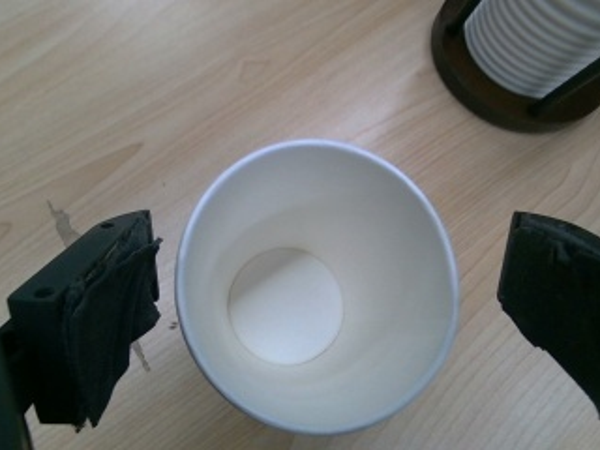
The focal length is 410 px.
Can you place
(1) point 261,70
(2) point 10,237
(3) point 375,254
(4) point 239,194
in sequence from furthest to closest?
(1) point 261,70
(2) point 10,237
(3) point 375,254
(4) point 239,194

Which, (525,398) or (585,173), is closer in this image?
(525,398)

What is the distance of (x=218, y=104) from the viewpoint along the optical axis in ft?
0.716

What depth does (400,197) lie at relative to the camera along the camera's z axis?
0.121 metres

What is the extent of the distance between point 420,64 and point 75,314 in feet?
0.772

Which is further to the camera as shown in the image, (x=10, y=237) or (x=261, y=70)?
(x=261, y=70)

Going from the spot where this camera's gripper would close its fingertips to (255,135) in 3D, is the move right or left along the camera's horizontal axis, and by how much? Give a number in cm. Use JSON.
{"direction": "left", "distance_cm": 2.9}

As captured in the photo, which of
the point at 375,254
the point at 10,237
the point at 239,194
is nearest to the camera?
the point at 239,194

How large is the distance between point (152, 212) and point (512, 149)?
0.652 ft

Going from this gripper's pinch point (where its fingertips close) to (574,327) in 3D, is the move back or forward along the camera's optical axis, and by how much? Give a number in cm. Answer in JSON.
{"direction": "back", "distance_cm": 3.6}

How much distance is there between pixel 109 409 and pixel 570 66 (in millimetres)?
268

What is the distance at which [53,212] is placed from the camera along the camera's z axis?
19.1 cm

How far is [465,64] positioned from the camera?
0.231m

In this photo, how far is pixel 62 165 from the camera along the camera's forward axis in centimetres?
19.8

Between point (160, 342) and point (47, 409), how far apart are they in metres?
0.119

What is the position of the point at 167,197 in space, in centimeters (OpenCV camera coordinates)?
(-6.6, -1.3, 20.0)

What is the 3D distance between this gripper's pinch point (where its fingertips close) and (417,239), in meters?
0.031

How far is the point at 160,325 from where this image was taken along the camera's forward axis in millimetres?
183

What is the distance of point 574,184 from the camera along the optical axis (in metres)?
0.231

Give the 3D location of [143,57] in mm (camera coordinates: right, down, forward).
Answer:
(-87, -93, 221)

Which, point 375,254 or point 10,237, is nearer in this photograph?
point 375,254

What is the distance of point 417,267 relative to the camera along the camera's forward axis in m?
0.127

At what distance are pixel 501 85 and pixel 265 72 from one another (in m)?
0.131

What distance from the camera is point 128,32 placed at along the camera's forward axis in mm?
225

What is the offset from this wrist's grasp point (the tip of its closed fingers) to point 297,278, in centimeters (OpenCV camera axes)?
(-0.7, 1.8, 8.1)

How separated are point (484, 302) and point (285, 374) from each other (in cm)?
10.8

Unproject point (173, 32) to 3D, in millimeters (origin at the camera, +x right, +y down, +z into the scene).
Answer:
(-72, -109, 228)
